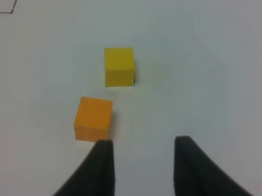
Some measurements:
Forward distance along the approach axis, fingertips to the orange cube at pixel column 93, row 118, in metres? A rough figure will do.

0.21 metres

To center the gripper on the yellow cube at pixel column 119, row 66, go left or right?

Left

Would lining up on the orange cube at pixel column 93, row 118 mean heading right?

No

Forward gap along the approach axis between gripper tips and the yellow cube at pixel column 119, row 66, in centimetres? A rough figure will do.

28 centimetres

